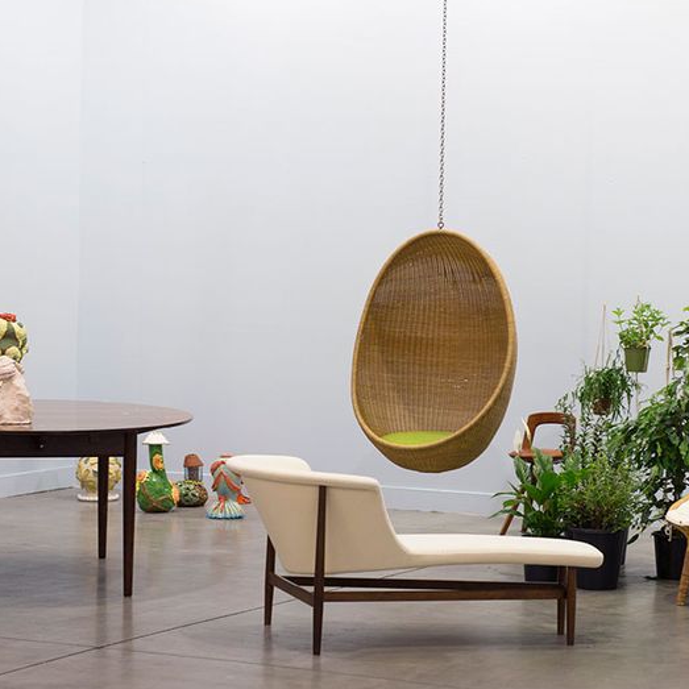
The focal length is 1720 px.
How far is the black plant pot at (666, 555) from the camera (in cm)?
792.2
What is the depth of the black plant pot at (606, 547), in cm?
770.3
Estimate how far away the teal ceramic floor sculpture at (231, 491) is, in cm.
968.8
